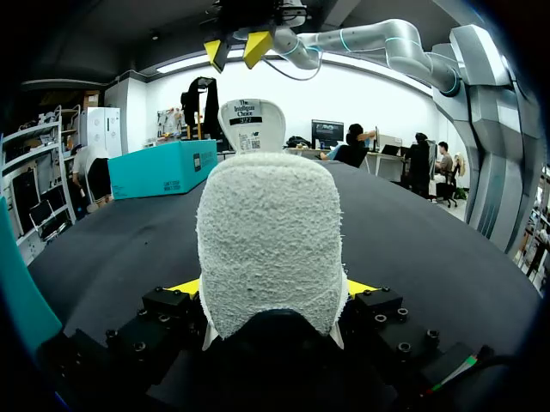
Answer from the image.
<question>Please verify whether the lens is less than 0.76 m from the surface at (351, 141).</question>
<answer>No.</answer>
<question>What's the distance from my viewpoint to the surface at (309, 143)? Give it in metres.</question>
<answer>2.83</answer>
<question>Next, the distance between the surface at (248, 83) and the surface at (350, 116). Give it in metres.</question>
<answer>1.94</answer>
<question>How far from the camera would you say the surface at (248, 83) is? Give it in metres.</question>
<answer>2.61</answer>
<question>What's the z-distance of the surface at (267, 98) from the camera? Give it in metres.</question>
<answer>2.73</answer>
